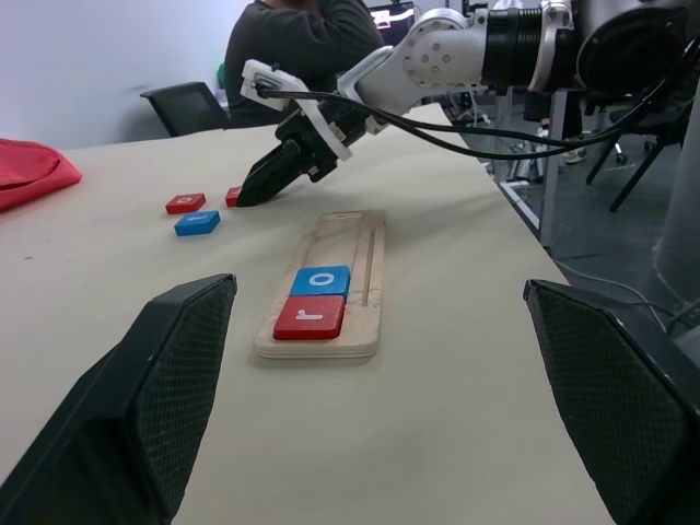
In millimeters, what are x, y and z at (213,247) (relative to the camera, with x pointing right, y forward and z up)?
(-102, 321, 12)

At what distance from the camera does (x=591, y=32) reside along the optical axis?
263mm

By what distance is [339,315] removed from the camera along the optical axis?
0.21 meters

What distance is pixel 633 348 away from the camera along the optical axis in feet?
0.21

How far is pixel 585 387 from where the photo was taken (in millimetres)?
77

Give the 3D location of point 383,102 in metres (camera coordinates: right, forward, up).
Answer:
(0.027, 0.345, 0.130)

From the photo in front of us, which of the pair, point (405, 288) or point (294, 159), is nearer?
point (405, 288)

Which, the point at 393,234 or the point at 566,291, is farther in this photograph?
the point at 393,234

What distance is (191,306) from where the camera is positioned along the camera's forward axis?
7.6 cm

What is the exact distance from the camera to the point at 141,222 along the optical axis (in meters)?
0.39

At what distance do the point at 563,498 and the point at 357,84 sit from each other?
1.027ft

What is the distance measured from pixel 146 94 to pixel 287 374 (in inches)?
40.79

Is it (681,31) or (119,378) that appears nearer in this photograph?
(119,378)

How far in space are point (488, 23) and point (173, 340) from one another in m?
0.32

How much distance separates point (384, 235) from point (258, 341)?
12.4 cm

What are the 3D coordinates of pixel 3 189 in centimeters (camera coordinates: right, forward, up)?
(-38.2, 46.8, 8.1)

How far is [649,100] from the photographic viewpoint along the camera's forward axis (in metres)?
0.26

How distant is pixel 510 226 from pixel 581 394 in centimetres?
23.3

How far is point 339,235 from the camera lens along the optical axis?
299 mm

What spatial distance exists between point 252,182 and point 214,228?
0.184 ft

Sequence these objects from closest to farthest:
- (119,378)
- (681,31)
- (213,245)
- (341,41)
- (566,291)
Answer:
(119,378), (566,291), (681,31), (213,245), (341,41)

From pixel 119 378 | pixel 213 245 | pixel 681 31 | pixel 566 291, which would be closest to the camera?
pixel 119 378

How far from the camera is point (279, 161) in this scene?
0.37 metres
